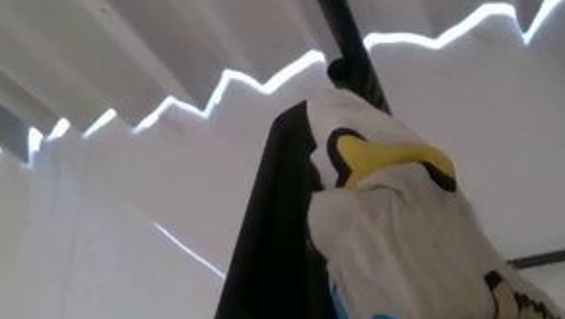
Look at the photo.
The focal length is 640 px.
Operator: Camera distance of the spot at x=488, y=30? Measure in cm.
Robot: 136.6 cm
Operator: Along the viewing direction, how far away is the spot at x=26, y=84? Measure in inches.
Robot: 58.2 in
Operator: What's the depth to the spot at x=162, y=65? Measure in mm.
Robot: 1445 mm
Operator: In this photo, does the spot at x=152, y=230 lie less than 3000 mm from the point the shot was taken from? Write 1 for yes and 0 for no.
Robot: 1
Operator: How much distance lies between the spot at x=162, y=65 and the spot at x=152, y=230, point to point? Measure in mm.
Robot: 380 mm
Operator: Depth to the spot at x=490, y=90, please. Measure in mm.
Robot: 1310 mm
